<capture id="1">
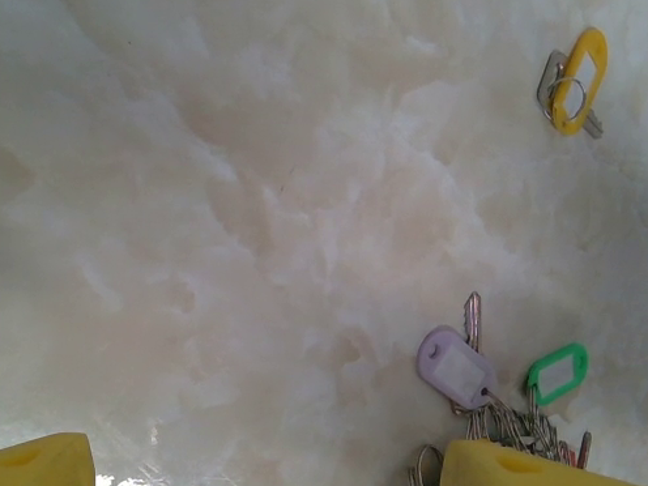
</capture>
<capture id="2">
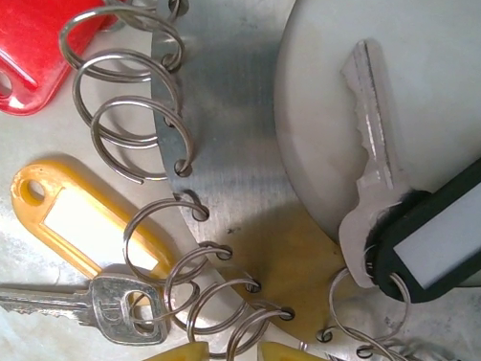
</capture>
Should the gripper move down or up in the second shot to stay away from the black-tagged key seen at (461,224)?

down

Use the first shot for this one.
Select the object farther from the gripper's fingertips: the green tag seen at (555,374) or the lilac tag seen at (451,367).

the green tag

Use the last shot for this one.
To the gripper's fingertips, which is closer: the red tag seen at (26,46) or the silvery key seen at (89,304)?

the silvery key

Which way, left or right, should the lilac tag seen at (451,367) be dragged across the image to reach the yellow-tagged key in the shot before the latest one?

right

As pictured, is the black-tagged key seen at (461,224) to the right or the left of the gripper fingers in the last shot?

right

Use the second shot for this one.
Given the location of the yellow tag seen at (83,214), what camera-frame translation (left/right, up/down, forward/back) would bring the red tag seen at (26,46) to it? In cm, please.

right: 0.7 cm, down: 3.7 cm, forward: 1.6 cm

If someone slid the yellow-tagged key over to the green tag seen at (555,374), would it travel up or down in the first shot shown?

down

